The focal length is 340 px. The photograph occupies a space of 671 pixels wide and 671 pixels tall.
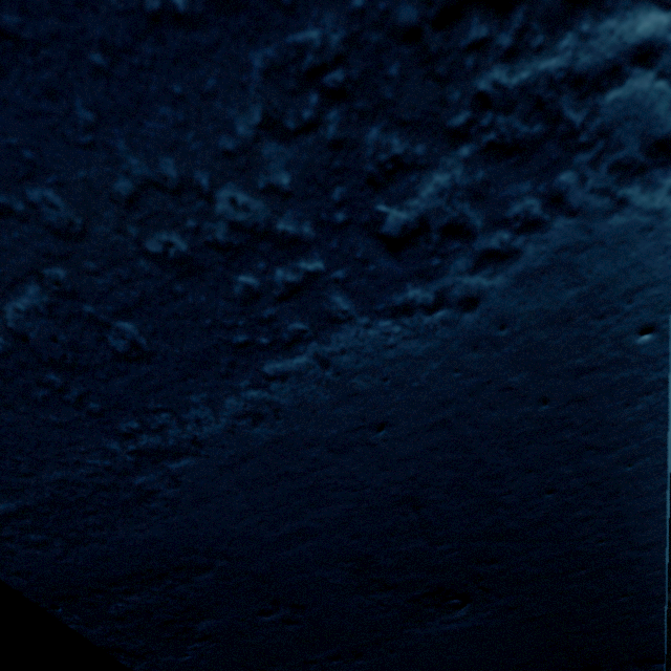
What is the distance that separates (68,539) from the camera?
44cm

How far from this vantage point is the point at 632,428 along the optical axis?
0.40m

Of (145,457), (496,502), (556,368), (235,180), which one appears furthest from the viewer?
(496,502)

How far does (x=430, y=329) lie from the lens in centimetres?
34

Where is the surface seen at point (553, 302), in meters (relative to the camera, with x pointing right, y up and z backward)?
(0.21, 0.03, -0.33)

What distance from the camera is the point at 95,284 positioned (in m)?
0.30

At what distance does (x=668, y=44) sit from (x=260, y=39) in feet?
0.99

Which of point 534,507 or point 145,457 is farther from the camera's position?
point 534,507

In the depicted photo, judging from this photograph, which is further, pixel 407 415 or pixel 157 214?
pixel 407 415

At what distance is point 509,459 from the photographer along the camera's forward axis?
42 centimetres

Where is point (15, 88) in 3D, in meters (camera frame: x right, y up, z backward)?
(-0.23, 0.18, -0.24)

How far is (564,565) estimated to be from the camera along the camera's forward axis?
1.69 ft

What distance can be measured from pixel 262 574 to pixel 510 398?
1.40 feet

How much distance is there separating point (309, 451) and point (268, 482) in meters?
0.07

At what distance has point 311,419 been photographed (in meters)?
0.38

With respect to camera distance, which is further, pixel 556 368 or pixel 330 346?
pixel 556 368

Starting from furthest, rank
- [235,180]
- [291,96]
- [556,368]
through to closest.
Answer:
1. [556,368]
2. [235,180]
3. [291,96]

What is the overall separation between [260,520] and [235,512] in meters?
0.04

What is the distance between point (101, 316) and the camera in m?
0.32

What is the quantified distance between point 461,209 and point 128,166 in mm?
277

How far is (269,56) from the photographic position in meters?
0.24

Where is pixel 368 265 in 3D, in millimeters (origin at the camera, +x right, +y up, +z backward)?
(30, 64, -308)

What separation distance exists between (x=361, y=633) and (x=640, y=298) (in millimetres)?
650
